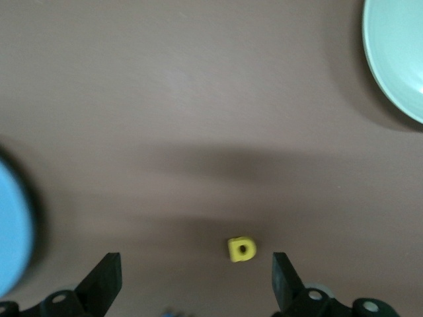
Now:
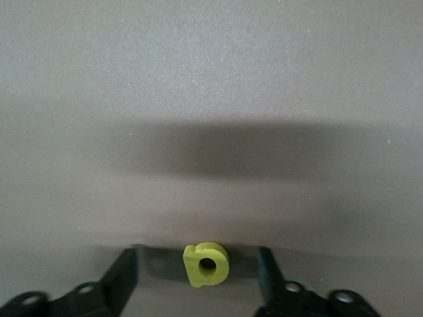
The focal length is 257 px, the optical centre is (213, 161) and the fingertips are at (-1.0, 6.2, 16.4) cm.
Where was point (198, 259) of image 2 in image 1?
[237, 245]
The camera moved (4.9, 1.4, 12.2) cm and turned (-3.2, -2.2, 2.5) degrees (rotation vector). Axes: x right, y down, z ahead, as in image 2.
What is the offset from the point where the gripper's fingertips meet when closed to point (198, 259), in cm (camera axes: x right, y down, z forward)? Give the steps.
Same point in image 1: (237, 245)
Lens distortion: small
Without the rotation = (237, 245) rotated by (3.2, 2.2, -2.5) degrees = (250, 228)
Disparity in x = 250 − 198 = 52 px
Pixels from centre = 250 − 213 = 37 px
Depth = (focal length × move right − pixels from centre × move ahead) ÷ disparity = (257 × 4.9 − 37 × 12.2) ÷ 52 = (1259.3 − 451.4) ÷ 52 = 807.9 ÷ 52 = 15.5 cm
Right of the camera = (x − centre x) × depth ÷ focal length = (198 − 213) × 15.5 ÷ 257 = -0.9 cm
Down from the camera = (y − centre y) × depth ÷ focal length = (259 − 161) × 15.5 ÷ 257 = 5.9 cm
Offset = (right, down, depth) − fingertips = (-0.9, 5.9, 15.5) − (-1.0, 6.2, 16.4) = (0.1, -0.3, -0.9) cm
Between the fingers? yes
